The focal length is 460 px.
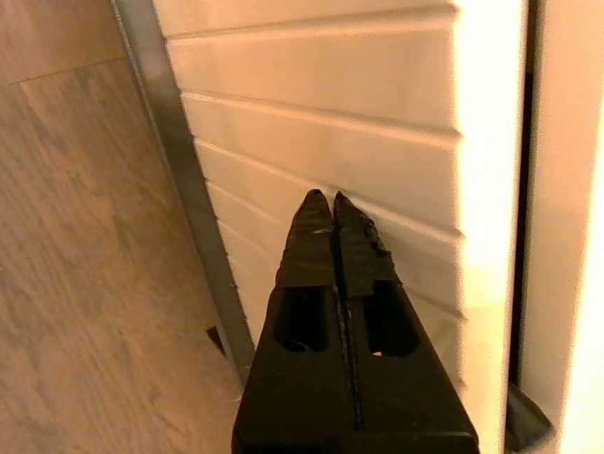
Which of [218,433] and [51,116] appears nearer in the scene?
[51,116]

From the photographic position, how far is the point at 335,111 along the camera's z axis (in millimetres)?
167

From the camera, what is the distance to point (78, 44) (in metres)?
0.432

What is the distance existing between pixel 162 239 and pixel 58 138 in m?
0.151

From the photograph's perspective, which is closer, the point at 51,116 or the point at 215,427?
the point at 51,116

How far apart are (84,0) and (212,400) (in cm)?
49.4

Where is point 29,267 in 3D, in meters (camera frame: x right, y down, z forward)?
(-0.274, 0.041, 0.445)

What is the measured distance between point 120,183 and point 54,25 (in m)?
0.160

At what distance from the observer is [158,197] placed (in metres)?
0.505

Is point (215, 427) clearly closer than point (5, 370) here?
No

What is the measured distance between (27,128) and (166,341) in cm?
28.2

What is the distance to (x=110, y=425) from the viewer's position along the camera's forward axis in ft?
1.747

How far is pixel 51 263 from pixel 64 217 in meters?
0.050

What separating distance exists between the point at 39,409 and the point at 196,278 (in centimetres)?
22.0

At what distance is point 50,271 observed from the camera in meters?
0.457

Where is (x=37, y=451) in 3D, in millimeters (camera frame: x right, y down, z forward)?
(-295, 250, 489)

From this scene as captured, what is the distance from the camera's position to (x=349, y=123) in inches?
6.35

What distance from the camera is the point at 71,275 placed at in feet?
1.541

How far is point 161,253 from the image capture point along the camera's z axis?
0.521m

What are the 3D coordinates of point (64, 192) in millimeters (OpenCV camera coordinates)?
(-240, -35, 450)

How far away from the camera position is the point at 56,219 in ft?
1.475
